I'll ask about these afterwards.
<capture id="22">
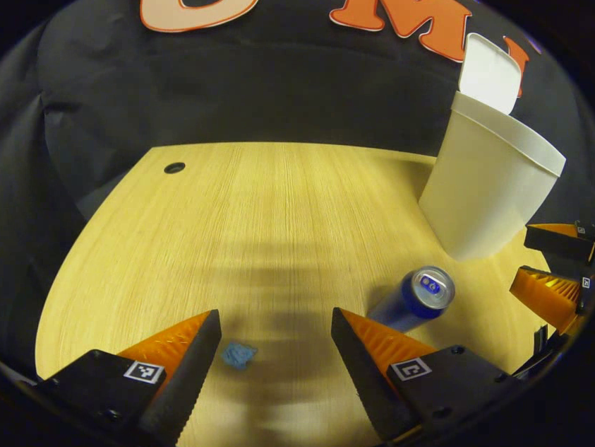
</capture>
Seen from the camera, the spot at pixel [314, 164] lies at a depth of 48.9 cm.
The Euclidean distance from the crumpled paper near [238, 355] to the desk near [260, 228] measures 21.3 cm.
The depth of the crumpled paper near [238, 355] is 19.8 cm.
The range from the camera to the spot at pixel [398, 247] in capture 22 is 33.4 cm.
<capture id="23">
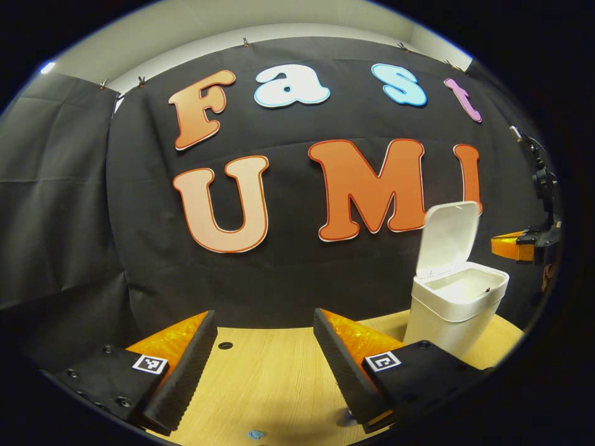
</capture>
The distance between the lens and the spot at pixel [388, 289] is 59.1 cm.
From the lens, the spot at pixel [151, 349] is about 6.0 cm away.
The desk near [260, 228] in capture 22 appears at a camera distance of 34.6 cm.
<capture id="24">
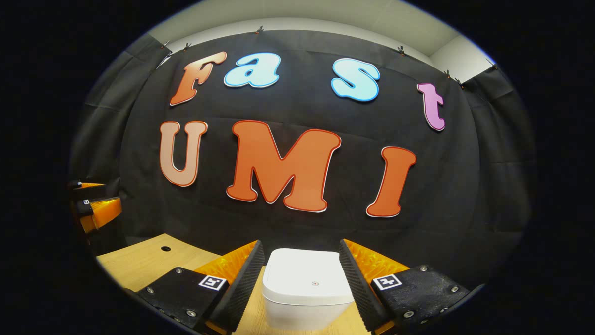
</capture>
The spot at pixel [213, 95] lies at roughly 51.2 cm from the camera.
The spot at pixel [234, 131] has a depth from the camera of 50.5 cm.
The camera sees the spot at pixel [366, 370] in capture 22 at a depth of 8.4 cm.
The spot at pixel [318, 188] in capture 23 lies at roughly 55.5 cm from the camera.
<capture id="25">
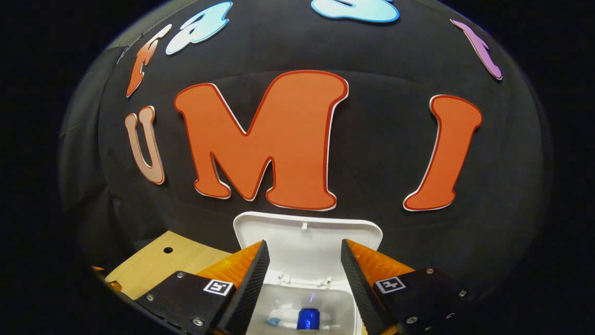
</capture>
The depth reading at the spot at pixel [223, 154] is 30.7 cm.
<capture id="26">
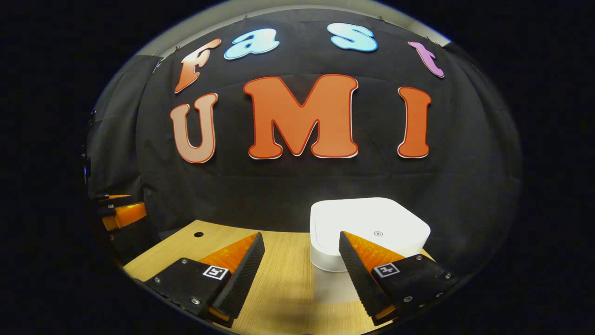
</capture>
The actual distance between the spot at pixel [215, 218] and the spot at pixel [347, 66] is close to 91.1 cm.
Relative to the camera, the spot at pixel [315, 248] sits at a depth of 16.6 cm.
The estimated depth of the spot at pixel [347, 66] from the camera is 33.1 cm.
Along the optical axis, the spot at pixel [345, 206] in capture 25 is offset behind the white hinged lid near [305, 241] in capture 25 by 13.8 cm.
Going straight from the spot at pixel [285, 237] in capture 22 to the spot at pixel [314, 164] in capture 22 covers 23.9 cm.
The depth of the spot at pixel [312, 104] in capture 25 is 24.4 cm.
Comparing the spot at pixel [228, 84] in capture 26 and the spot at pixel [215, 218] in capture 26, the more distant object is the spot at pixel [215, 218] in capture 26.
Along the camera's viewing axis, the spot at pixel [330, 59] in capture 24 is 50.1 cm out.
